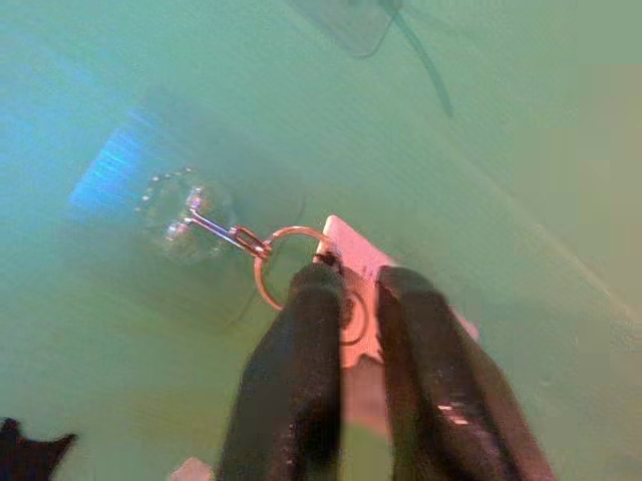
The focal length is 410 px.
From the camera's viewpoint, is the point at column 257, row 35 closer in than the point at column 249, row 370? (Y/N)
N

How do the point at column 493, row 148 and the point at column 21, row 54 compare, which is closer to the camera?
The point at column 21, row 54

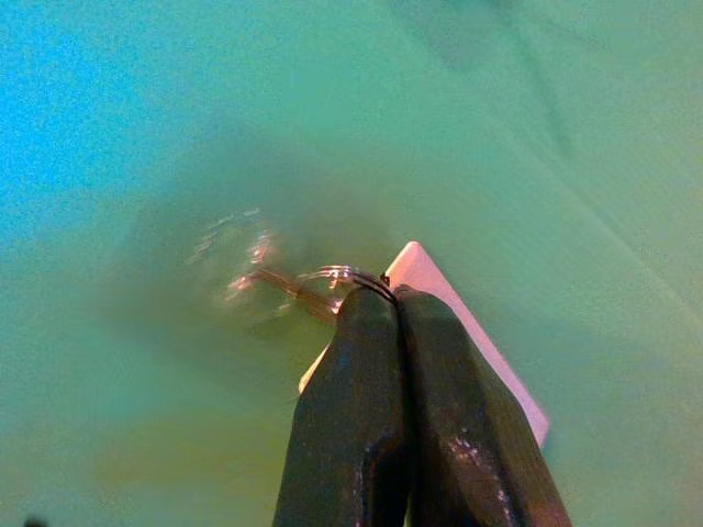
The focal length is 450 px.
From the camera's viewpoint, is the point at column 269, row 142 closer in than the point at column 544, row 286? (Y/N)
Y

How do the point at column 64, row 67 and the point at column 487, row 168 compare, which is closer to the camera?
The point at column 64, row 67

